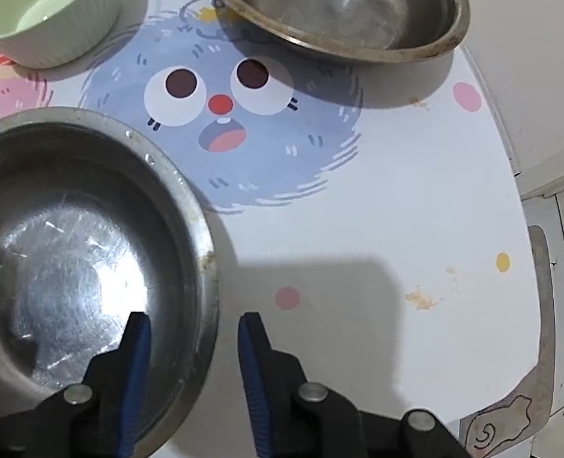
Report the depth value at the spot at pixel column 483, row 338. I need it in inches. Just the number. 7.9
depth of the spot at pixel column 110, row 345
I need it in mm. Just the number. 171
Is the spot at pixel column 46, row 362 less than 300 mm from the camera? yes
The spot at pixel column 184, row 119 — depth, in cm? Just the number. 20.4
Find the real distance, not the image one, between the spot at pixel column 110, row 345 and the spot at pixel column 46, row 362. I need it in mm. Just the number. 41
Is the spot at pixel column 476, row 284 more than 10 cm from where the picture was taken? yes
